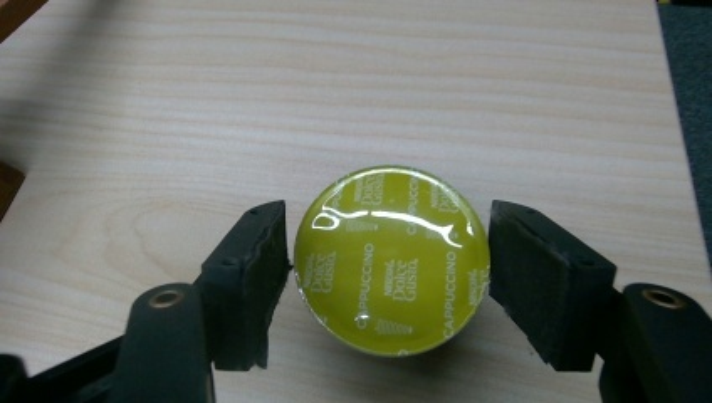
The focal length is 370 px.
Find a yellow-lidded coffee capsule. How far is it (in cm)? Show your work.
Position in the image: (392, 249)
Edges: (296, 261), (487, 261)
Size in the image = 487 - 296 = 191 px
Physical size: about 4.5 cm
Depth = focal length * physical size / size in the image = 370 * 4.5 / 191 = 8.7 cm
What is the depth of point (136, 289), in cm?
13.8
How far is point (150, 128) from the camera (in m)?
0.166
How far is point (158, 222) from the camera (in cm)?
14.8
